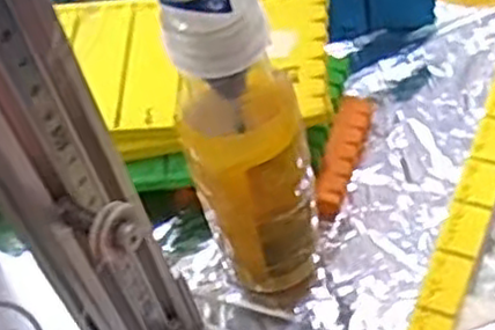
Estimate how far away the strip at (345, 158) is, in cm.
45.2
